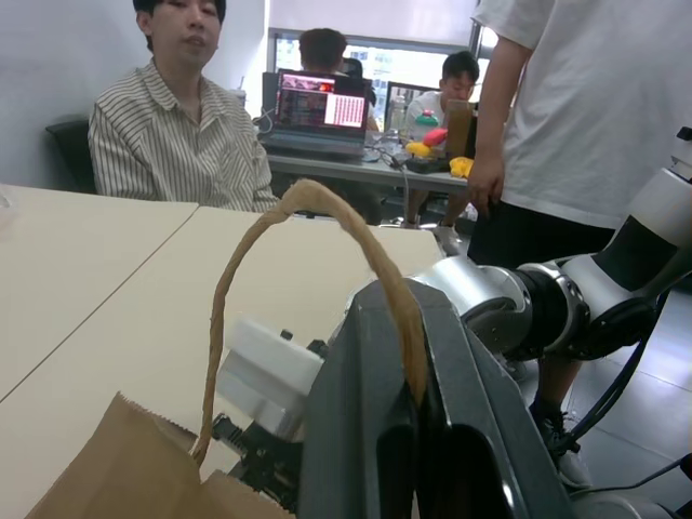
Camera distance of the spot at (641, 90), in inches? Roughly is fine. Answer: ~30 inches.
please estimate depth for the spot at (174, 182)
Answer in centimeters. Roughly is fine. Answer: ~89 centimeters.
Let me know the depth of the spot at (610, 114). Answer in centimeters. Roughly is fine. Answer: ~78 centimeters.
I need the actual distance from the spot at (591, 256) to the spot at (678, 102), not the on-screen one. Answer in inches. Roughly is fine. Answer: ~26 inches.
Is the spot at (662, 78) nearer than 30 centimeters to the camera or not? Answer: No.
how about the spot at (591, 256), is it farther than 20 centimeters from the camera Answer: Yes.
